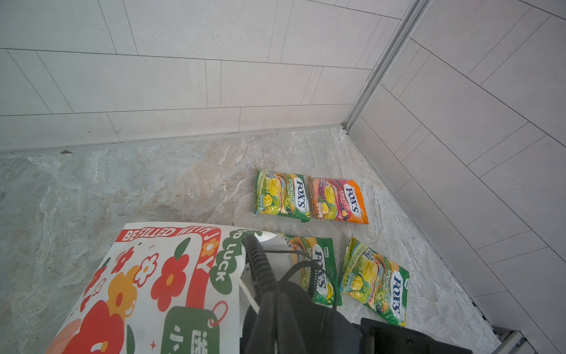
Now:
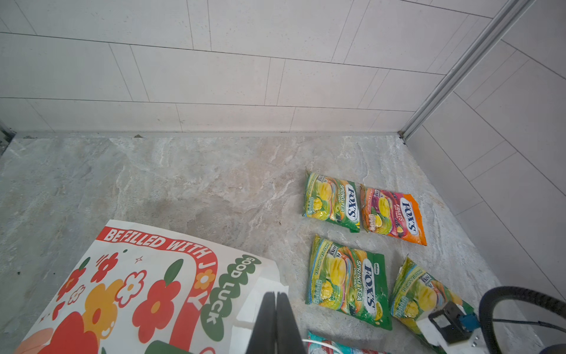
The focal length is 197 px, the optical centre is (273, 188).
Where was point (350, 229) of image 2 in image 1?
[301, 219]
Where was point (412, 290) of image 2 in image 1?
[357, 266]
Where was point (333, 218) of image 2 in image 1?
[284, 211]
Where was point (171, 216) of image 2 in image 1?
[111, 234]
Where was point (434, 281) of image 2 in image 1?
[375, 254]
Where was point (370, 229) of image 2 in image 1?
[319, 217]
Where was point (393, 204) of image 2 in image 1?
[337, 190]
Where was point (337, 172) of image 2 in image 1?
[287, 166]
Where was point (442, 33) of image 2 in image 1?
[363, 33]
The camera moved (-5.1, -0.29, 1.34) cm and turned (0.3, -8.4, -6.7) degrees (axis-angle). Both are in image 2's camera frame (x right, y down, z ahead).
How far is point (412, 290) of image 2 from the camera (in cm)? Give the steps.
Same point in image 1: (357, 266)
Lens distortion: small, but non-square pixels can throw off triangulation
Estimated depth ≈ 39.8 cm
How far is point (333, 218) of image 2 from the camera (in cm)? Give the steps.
Same point in image 1: (284, 211)
Lens distortion: small
Corrected for the turn = (284, 211) rotated by (-0.3, 8.4, 6.7) degrees = (310, 215)
Parallax in x = 310 - 333 = -23 px
Pixels from centre = 310 - 273 = 37 px
Depth = (focal length * move right - pixels from centre * move ahead) / parallax = (197 * (-5.1) - 37 * 1.34) / (-23) = (-1004.7 - 49.58) / (-23) = -1054.28 / (-23) = 45.8 cm
